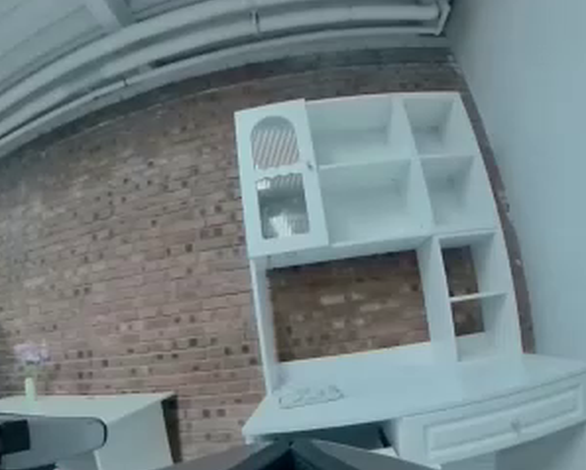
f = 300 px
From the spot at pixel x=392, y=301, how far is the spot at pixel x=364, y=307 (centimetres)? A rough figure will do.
13 centimetres

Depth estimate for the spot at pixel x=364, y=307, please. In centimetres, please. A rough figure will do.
127 centimetres

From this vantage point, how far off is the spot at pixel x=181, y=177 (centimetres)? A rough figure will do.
152 centimetres

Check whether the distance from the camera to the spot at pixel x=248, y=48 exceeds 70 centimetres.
Yes

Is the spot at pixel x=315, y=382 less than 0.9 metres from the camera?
No

